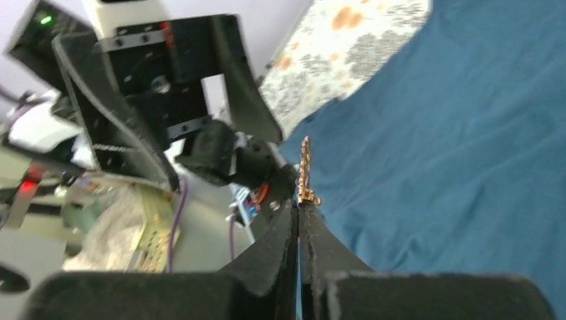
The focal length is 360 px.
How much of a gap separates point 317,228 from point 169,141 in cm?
23.3

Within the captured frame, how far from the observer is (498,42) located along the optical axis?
354 millimetres

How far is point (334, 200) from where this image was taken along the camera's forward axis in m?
0.436

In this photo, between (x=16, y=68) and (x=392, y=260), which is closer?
(x=392, y=260)

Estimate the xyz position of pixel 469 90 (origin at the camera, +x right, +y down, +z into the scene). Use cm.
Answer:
(19.4, -7.2, 36.3)

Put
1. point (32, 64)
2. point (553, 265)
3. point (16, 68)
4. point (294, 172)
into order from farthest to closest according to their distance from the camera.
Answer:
point (16, 68), point (294, 172), point (32, 64), point (553, 265)

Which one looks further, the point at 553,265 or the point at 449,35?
the point at 449,35

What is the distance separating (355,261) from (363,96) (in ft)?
1.405

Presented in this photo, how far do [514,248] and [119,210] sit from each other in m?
0.842

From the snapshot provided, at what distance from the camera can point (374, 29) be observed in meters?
0.521

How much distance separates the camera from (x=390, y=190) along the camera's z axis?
0.382 meters

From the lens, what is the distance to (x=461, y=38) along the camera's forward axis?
1.280ft

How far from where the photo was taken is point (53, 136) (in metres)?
0.504

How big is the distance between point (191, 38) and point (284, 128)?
0.340m

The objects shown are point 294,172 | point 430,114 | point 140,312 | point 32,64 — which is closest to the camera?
point 140,312

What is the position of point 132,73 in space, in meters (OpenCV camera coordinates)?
(-0.118, -0.069, 0.290)

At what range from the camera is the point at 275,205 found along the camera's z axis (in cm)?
56.1

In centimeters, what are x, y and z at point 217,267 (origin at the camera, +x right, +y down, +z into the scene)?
(-11.4, 19.0, 64.5)

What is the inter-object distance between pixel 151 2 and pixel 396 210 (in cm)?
29.9

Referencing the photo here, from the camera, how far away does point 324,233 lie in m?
0.101

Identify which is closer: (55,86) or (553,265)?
(553,265)

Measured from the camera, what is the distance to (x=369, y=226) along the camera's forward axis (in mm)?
392

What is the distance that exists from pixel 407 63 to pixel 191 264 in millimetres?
550
